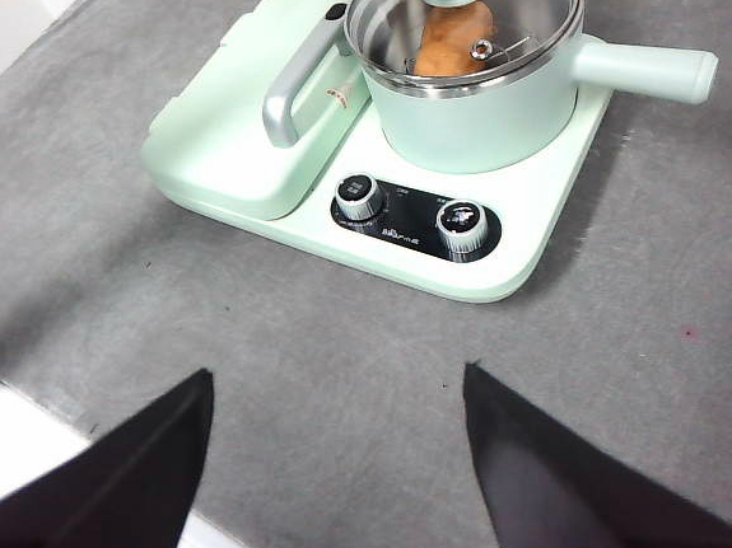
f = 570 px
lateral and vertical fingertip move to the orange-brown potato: 3.2 inches right, 2.8 inches up
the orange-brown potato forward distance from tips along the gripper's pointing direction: 12.7 inches
